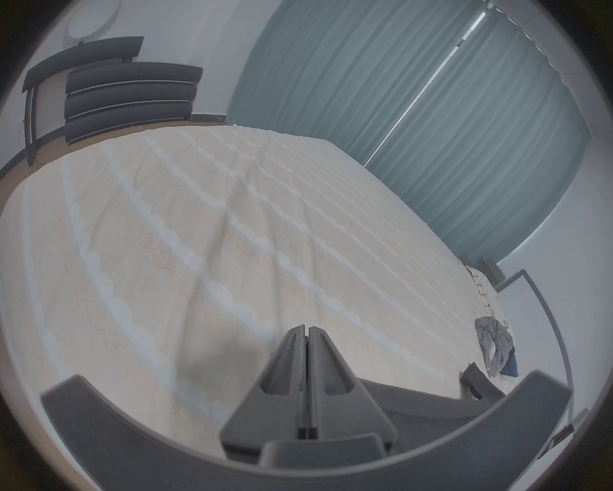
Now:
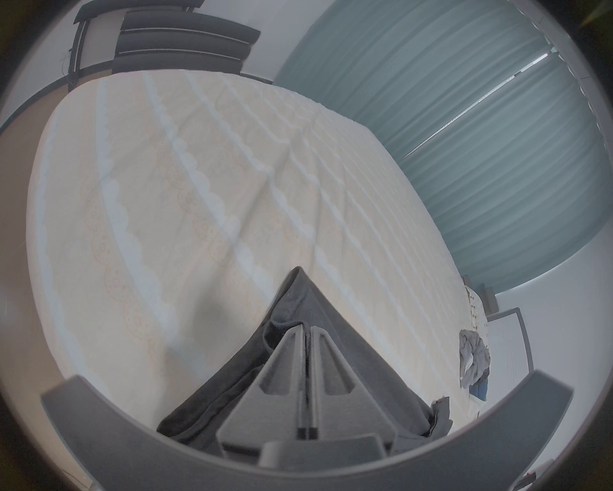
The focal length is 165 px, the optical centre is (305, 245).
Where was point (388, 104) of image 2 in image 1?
[342, 110]
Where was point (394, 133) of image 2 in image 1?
[355, 137]
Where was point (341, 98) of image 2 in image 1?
[294, 116]
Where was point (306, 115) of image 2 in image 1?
[252, 151]
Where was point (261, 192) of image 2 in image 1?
[195, 299]
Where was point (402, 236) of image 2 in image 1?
[391, 257]
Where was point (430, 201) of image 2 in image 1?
[408, 193]
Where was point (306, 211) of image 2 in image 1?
[260, 299]
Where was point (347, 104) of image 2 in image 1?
[301, 121]
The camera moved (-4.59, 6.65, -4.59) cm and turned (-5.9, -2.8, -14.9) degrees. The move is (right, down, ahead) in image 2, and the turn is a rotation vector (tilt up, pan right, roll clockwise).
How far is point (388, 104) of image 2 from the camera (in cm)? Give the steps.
Match in image 1: (342, 110)
Lens distortion: too large to triangulate
Depth ≈ 102.4 cm
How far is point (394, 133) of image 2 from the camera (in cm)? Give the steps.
Match in image 1: (355, 137)
Lens distortion: too large to triangulate
Depth ≈ 111.7 cm
